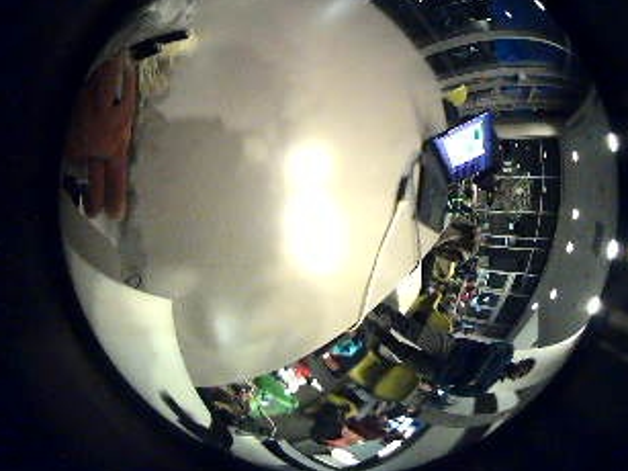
How far is the point at (338,146) from where the picture was taken? Reply in plain English. -> Relative to the camera, the point at (338,146) sits at a depth of 18.6 cm.
Work out how far the point at (397,326) is from the camera's viewpoint. Reply in plain English. -> The scene depth at the point at (397,326) is 94.9 cm.
What's the length of the vector from the point at (414,289) to the point at (397,326)? Reply in plain English. -> Taking depth into account, the point at (414,289) and the point at (397,326) are 58.9 cm apart.
What's the distance from my viewpoint to the point at (336,195)? Reply in plain English. -> Judging by eye, the point at (336,195) is 20.2 cm from the camera.
I need the actual distance from the point at (205,175) to the point at (369,58), not the on-screen one. Reply in plain English. -> distance from the point at (205,175) to the point at (369,58) is roughly 38.3 cm
What's the camera depth reading for the point at (414,289)? Reply in plain English. -> From where the picture was taken, the point at (414,289) is about 135.6 cm away.
